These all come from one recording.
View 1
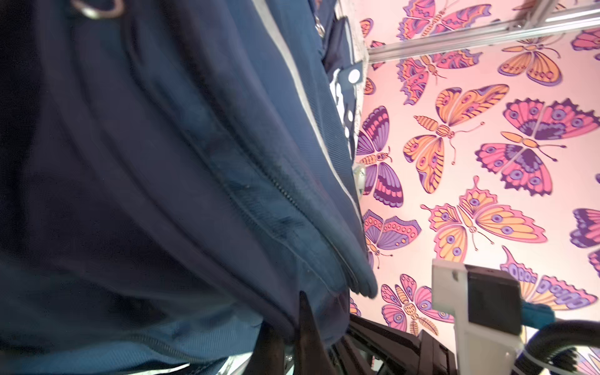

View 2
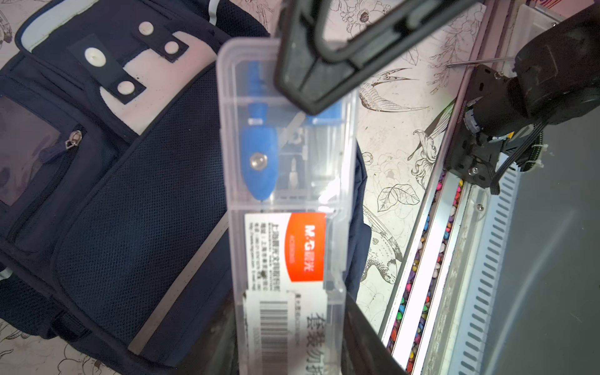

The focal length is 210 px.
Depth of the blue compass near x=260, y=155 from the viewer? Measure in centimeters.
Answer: 6.6
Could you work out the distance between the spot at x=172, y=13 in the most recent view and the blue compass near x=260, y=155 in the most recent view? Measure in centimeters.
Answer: 27.5
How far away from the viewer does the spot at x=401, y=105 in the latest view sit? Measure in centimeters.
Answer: 33.7
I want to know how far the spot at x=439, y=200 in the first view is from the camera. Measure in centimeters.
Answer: 62.5
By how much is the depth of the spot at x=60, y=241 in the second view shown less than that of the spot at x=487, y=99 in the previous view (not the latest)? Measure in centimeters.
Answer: 43.1
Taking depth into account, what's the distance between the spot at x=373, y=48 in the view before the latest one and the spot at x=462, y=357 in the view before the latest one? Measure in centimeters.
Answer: 83.0
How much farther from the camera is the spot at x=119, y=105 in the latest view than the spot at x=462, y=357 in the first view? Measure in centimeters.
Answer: 5.8
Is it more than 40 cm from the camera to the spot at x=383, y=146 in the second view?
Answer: no
